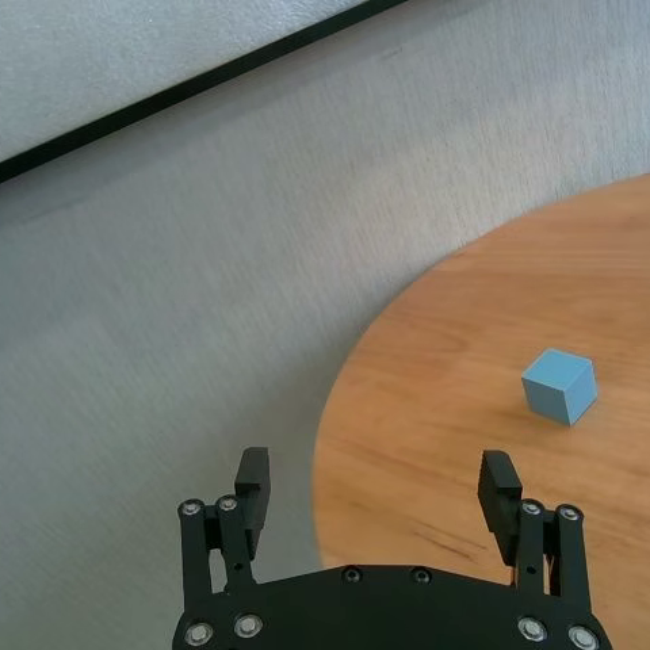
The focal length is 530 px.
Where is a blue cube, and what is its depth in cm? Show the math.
Pixel: (559, 386)
Edges: (523, 373), (595, 397)
Apparent size = sqrt((595 - 523)^2 + (397 - 373)^2) = 76 px
Actual size ≈ 4.6 cm
Depth = focal length * actual size / apparent size = 530 * 4.6 / 76 = 32.1 cm
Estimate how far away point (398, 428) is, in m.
0.377
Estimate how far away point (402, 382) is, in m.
0.418
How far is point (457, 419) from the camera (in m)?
0.363
